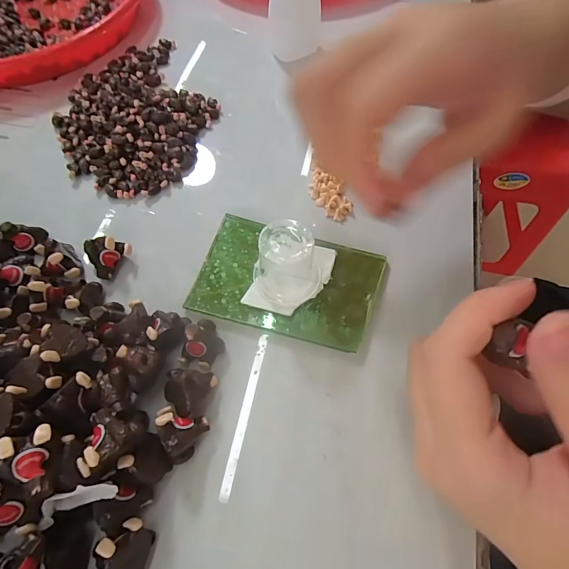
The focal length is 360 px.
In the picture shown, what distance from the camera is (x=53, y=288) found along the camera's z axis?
0.200 metres

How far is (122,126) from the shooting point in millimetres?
253

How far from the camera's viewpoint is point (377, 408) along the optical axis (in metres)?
0.180

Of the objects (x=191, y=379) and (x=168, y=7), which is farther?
(x=168, y=7)

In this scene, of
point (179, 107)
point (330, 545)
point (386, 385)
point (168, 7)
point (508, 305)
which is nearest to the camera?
point (508, 305)

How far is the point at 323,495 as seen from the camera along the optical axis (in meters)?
0.165

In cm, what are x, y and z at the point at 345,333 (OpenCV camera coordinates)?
(3.3, 2.7, 19.4)

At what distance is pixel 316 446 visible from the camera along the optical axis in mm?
175

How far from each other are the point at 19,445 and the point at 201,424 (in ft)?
0.232

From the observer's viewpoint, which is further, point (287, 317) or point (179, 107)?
point (179, 107)

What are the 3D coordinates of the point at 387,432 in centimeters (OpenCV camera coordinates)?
(5.0, 7.2, 17.3)

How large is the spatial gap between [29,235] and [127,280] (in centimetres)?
6.7

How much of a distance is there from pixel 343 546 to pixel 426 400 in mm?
84

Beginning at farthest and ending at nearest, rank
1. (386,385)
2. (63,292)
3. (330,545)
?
(63,292) > (386,385) > (330,545)

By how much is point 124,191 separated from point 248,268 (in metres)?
0.105

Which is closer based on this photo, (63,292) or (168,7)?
(63,292)

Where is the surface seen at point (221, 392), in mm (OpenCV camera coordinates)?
(-33, 56, 187)

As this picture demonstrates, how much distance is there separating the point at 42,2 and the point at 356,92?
0.406 metres

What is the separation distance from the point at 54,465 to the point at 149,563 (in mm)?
60

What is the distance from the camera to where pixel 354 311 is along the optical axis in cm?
19.9

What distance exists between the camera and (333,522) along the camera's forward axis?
0.161 m

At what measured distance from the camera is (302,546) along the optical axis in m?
0.159

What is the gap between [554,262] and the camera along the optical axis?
121.9 cm
